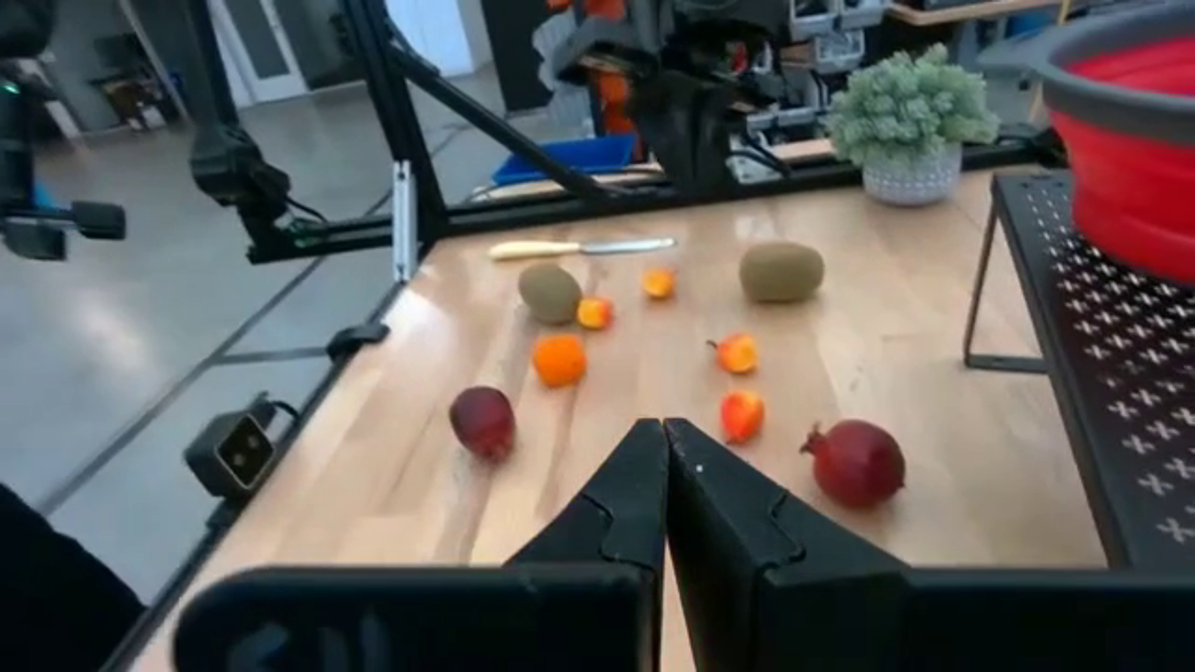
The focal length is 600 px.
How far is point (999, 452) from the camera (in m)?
0.355
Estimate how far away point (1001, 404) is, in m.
0.386
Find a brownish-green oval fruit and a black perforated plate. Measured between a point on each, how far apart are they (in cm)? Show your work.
Brownish-green oval fruit: pixel (781, 267), depth ~ 50.8 cm
Black perforated plate: pixel (1113, 316), depth ~ 23.0 cm
Offset in the image plane ~ 6.8 cm
Depth offset = 50.8 - 23.0 = 27.8 cm
Straight-line distance = sqrt(offset in the image plane**2 + depth offset**2) = sqrt(6.8**2 + 27.8**2) = 28.6 cm
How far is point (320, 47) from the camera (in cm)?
545.3
